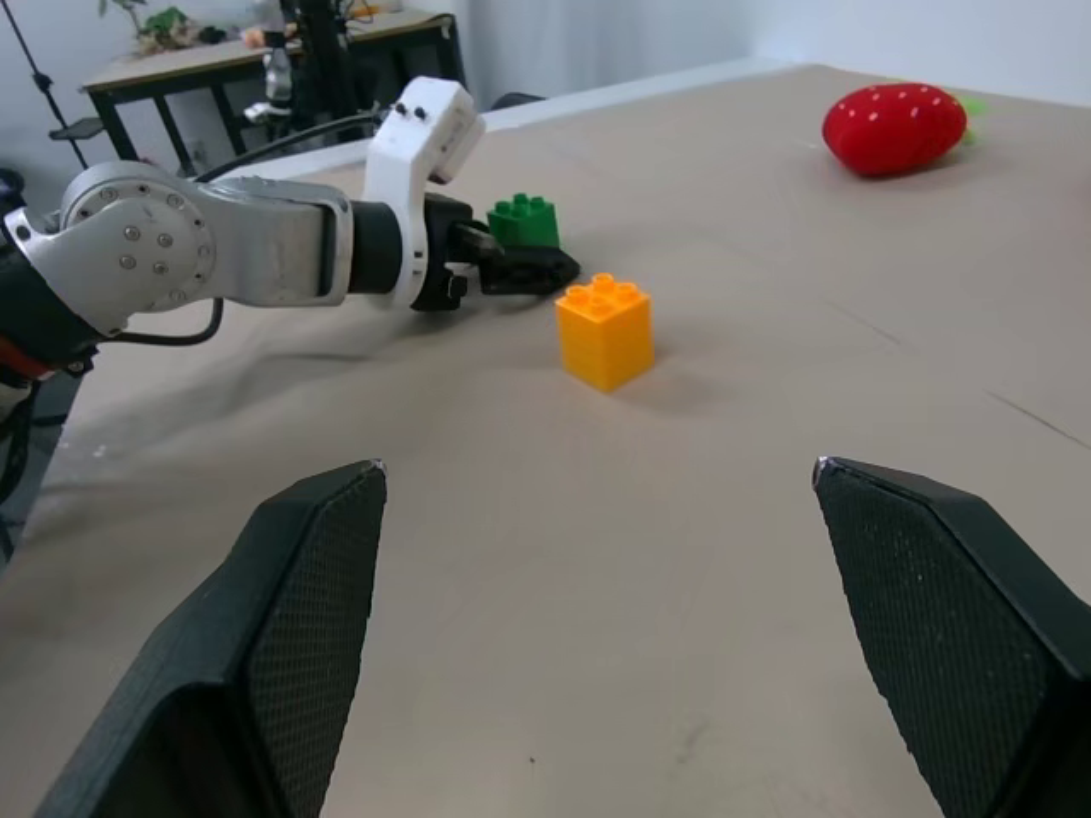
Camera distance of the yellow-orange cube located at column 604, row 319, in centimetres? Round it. 30 cm.
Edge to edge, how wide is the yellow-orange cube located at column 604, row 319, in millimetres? 44 mm.
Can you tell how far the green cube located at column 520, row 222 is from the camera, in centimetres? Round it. 41 cm.
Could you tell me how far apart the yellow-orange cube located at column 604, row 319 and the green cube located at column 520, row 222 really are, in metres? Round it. 0.14 m.
